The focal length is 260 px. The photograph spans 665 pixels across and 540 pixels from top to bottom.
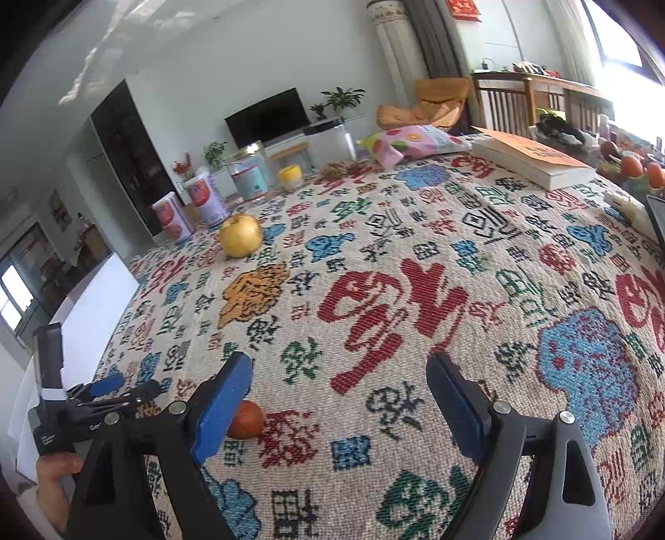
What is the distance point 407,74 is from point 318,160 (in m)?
2.393

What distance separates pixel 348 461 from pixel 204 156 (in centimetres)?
326.3

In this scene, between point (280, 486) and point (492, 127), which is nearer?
point (280, 486)

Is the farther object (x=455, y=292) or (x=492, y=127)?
(x=492, y=127)

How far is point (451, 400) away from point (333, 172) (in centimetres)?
46.5

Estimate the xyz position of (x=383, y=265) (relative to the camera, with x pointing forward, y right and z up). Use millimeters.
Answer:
(237, 44, 19)

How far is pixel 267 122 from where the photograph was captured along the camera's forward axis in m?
2.307

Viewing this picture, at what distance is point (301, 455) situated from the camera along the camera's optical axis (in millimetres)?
131

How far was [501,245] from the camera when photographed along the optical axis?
0.668 ft

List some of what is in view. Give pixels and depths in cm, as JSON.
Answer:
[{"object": "pink snack bag", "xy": [412, 141], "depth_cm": 39.7}, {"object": "thick book", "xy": [534, 163], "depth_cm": 24.8}]

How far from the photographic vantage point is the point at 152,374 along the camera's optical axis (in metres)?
0.227

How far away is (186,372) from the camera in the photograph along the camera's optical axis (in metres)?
0.212

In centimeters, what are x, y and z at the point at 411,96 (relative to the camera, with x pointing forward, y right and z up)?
(197.0, 75.0, 190.7)

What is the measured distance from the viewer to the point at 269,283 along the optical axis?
10.87 inches

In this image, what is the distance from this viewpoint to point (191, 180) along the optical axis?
1.461 ft

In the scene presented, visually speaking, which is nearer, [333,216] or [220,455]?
[220,455]

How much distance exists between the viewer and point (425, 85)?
5.442 ft
